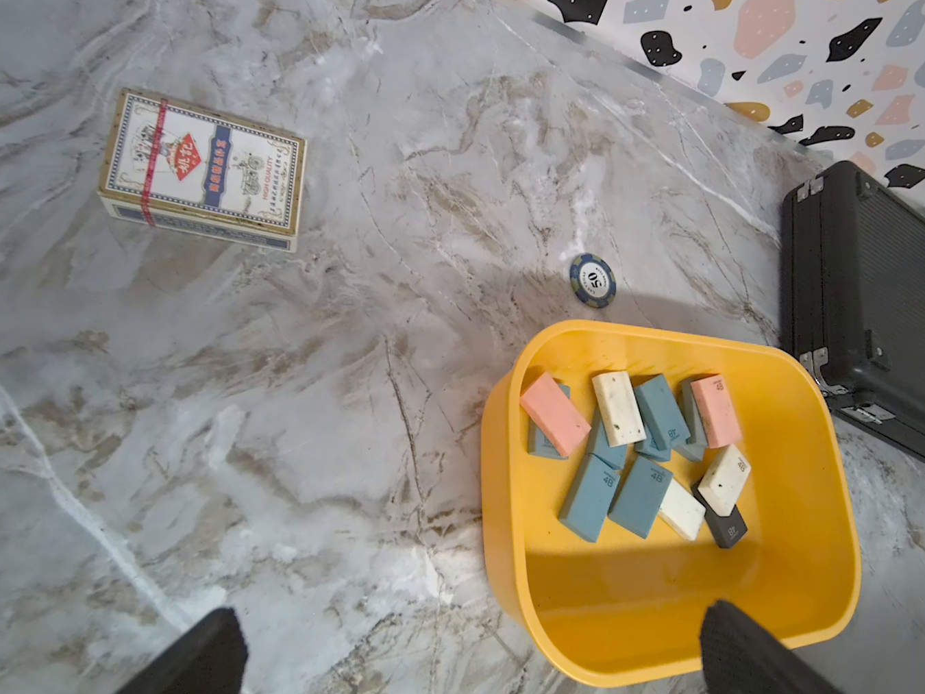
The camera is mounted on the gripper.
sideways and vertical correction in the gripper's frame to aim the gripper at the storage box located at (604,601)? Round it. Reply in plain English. Go 8 cm right and 16 cm down.
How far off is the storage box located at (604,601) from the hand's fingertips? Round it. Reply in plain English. That's about 22 cm.
